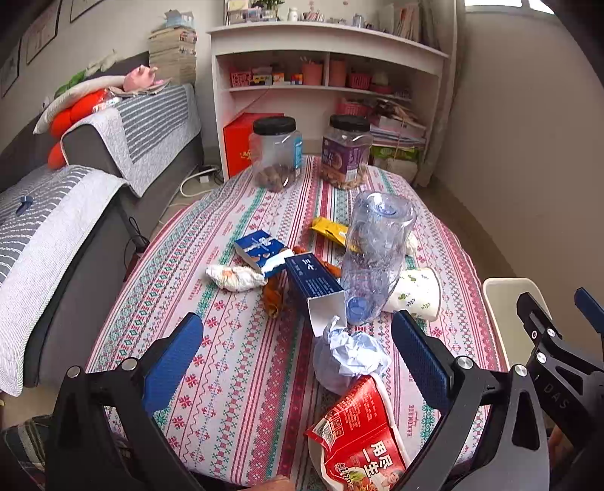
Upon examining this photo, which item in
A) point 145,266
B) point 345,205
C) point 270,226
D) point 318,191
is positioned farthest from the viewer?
point 318,191

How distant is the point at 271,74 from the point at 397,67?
2.253 ft

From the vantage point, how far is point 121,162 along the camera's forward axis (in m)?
0.508

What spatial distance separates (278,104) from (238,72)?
308mm

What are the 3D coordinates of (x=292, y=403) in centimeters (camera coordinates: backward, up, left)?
(-21.3, -16.7, 0.6)

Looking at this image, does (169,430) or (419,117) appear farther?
(419,117)

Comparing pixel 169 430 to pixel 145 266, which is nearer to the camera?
pixel 169 430

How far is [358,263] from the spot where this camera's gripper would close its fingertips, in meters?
0.100

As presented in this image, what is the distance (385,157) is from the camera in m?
0.966

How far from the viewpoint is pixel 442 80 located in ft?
2.195

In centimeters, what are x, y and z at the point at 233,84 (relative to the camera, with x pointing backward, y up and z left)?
(-90.7, 82.0, 31.5)

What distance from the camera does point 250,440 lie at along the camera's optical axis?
0.179 meters

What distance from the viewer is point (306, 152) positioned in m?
1.335

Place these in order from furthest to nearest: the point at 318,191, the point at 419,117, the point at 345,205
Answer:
the point at 419,117 > the point at 318,191 > the point at 345,205

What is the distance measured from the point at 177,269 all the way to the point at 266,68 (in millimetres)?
1060

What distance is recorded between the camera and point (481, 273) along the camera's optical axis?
0.669 meters

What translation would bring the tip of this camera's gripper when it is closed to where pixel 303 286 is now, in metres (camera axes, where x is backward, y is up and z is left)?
(-0.102, -0.002, -0.007)

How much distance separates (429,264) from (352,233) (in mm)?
247

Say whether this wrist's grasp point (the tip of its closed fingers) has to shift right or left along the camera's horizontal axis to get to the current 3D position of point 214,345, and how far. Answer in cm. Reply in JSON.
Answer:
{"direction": "left", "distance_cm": 10.2}

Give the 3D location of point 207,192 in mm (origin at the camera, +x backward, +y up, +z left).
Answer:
(-1012, 272, 421)

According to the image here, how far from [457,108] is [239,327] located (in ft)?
4.049

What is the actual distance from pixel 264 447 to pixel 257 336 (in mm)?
139

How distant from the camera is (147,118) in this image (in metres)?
0.587

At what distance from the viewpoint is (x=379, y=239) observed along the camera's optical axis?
179 mm

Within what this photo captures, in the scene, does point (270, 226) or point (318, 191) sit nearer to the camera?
point (270, 226)

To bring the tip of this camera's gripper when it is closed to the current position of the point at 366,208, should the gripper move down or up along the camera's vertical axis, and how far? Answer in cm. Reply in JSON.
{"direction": "up", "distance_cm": 6.8}

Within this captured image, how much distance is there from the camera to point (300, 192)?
0.507 meters
